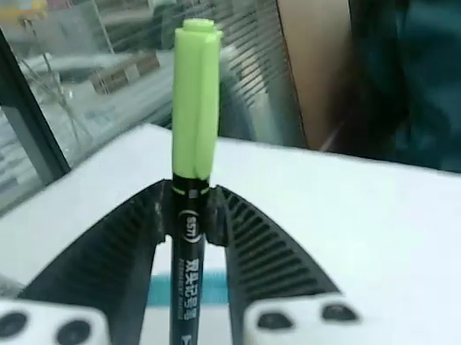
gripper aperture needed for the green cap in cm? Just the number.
1.3
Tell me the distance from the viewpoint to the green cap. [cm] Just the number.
10.9
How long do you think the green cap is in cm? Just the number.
4.9
